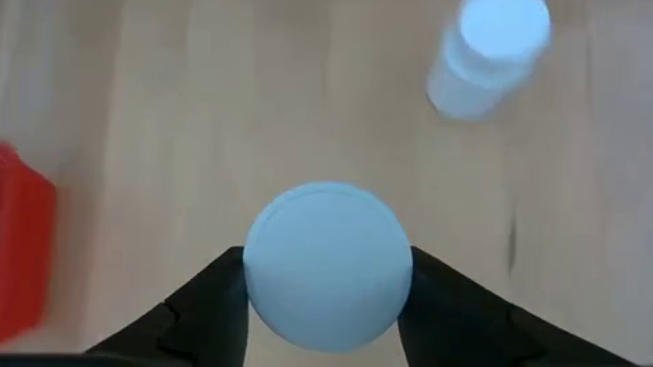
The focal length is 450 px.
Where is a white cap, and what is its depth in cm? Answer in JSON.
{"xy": [327, 255], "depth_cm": 9.2}
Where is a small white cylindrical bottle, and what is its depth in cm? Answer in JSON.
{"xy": [497, 37], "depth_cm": 17.9}
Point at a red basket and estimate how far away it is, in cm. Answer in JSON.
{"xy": [11, 261], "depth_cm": 23.6}
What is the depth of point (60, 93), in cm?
28.6
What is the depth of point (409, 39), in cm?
25.6
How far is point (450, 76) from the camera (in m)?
0.209
